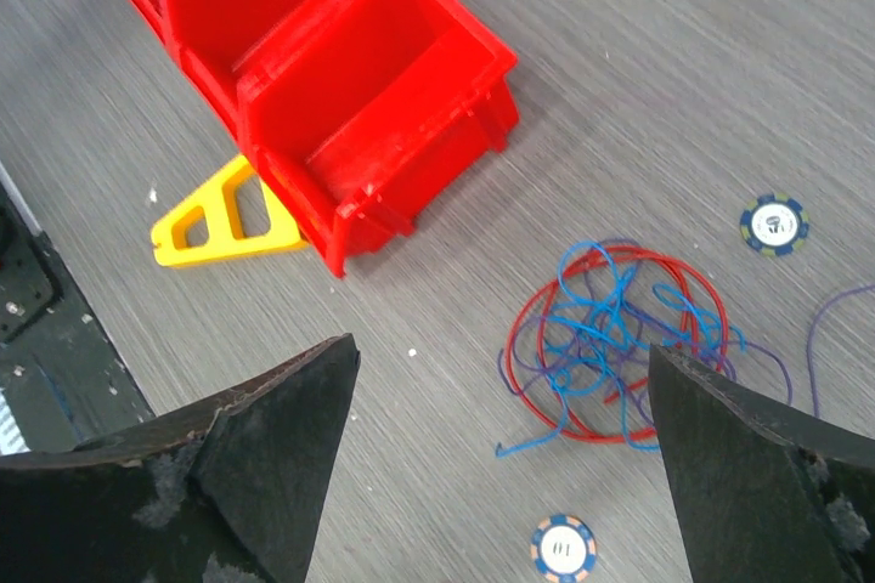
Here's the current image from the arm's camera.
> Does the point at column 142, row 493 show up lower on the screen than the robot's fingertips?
Yes.
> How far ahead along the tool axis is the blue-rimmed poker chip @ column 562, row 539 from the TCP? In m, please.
Estimated 0.007 m.
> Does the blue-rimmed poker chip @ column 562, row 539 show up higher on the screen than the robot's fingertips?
No.
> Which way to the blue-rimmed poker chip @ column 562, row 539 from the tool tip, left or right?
That's right.
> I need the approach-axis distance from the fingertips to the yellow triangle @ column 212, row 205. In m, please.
0.231 m ahead.
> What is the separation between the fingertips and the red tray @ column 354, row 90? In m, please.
Close to 0.315 m.
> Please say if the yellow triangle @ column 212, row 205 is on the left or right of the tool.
Hmm, left.
